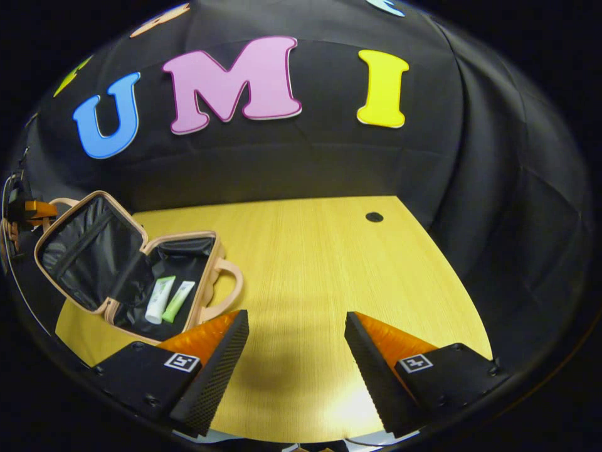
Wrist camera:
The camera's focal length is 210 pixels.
**Who is nearer to the camera, the spot at pixel (293, 86) or the spot at pixel (272, 146)? Tell me briefly.**
The spot at pixel (293, 86), by the look of it.

**How far away does the spot at pixel (279, 251) sit from the point where this was shot in m? Tell me briefly.**
It's roughly 0.493 m from the lens.

**Along the viewing direction, how far away is the spot at pixel (140, 292) in m? Tell me briefly.**
I'd estimate 0.346 m.

**Give me the depth of the spot at pixel (412, 153). Measure in m. Tell me briefly.**
Roughly 0.568 m from the viewpoint.

**So how far away from us is the spot at pixel (383, 114) in this picture in m? Tell me briefly.**
0.468 m, roughly.

**How far is it from the spot at pixel (383, 114) over to the spot at pixel (279, 251) in m? Tell me briefly.**
I get 0.532 m.

**What is the distance between the camera and the spot at pixel (340, 89) in m? Tell me briefly.**
Looks like 0.409 m.

**What is the distance between the spot at pixel (140, 292) and the spot at pixel (272, 146), measured point to point in m? Tell me briefly.**
Approximately 0.560 m.

